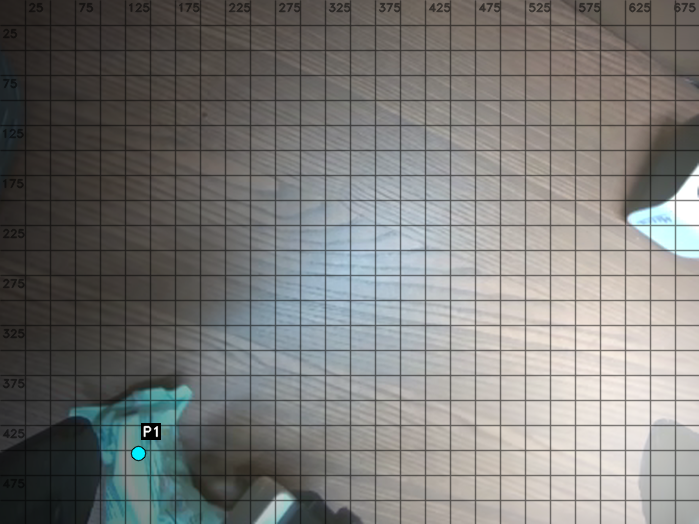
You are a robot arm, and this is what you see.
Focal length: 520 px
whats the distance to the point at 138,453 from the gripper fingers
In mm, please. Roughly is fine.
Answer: That's about 297 mm.
